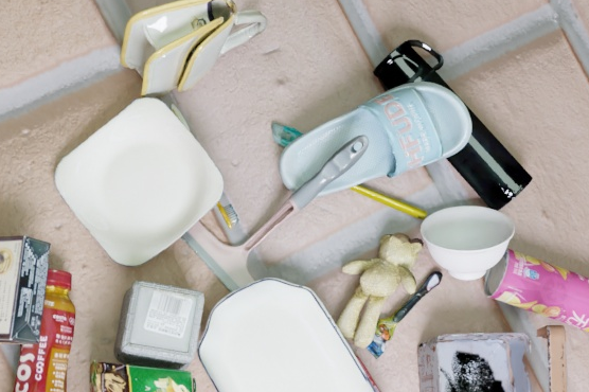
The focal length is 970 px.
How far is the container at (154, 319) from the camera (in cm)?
109.3
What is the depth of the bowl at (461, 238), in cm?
123.5
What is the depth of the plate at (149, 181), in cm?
113.3
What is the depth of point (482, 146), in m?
1.229
